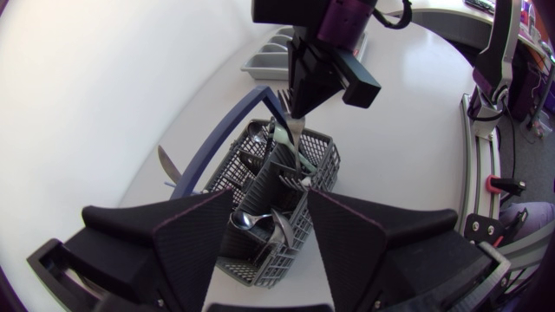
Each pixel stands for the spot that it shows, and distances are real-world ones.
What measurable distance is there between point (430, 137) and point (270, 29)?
1026mm

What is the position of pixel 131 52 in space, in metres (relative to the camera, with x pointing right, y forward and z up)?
(-0.477, 0.506, 0.308)

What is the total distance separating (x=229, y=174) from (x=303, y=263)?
0.20 metres

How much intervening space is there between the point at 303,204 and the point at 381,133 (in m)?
0.24

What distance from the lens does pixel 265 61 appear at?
628mm

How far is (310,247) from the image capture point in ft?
0.94

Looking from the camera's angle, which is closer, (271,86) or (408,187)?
(408,187)

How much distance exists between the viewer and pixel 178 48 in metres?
0.65

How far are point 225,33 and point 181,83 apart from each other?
0.32m

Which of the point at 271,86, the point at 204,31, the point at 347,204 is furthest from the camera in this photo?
the point at 204,31

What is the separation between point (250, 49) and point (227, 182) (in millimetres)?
679

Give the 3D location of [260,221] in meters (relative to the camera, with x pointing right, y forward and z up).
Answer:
(-0.012, 0.258, -0.111)

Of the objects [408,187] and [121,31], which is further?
[121,31]

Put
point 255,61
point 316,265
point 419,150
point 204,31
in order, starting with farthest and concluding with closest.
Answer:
point 204,31 > point 255,61 > point 419,150 > point 316,265

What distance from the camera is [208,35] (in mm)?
733

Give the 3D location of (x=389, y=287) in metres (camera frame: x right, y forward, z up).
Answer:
(0.031, 0.033, -0.038)

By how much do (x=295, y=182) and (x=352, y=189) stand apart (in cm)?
11.7

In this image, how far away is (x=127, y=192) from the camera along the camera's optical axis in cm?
57.4

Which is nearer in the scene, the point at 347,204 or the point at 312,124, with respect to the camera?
the point at 347,204

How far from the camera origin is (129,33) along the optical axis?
47.4 centimetres

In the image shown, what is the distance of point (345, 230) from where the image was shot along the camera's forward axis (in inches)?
2.44

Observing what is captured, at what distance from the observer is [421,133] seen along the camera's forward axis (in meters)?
0.31

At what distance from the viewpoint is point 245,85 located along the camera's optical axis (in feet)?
2.09
